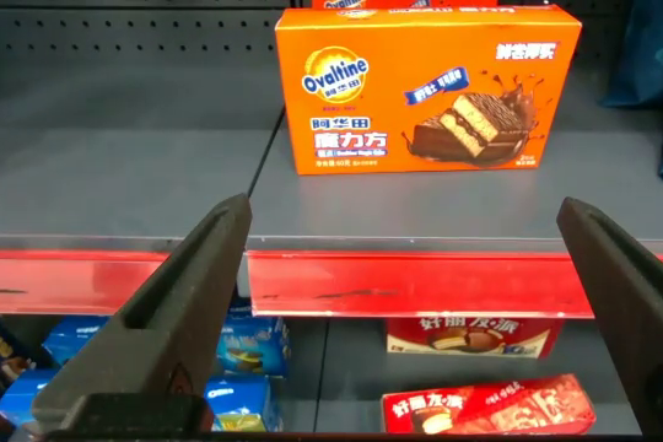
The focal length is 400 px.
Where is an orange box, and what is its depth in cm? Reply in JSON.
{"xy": [422, 86], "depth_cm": 30.2}
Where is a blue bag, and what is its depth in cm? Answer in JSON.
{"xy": [646, 79], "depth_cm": 38.1}
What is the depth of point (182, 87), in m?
0.427
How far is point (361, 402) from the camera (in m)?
0.553
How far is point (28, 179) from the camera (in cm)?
29.3
